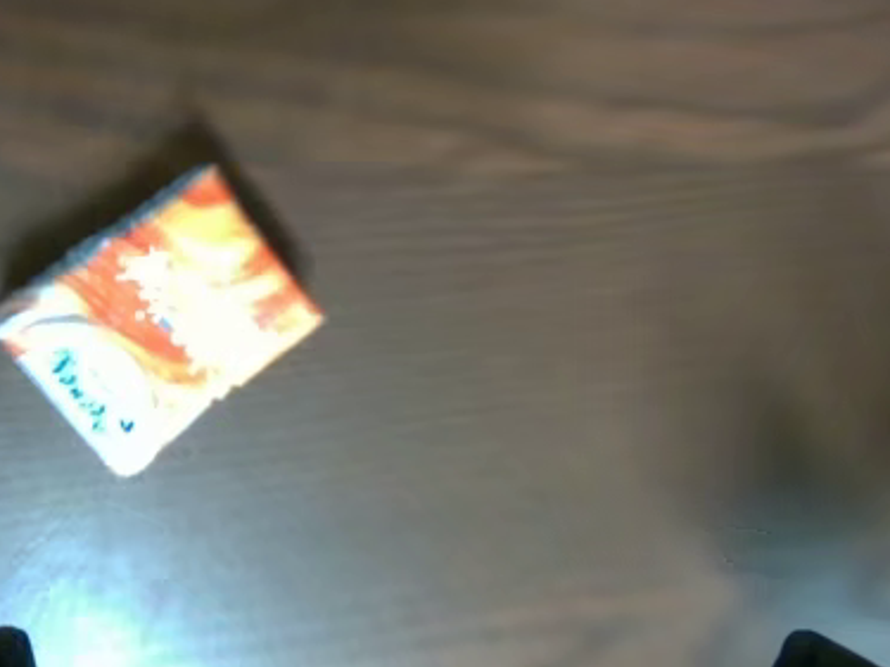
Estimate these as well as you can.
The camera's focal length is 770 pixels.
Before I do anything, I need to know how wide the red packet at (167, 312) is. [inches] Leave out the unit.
2.8
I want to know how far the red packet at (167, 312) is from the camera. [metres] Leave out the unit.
0.208
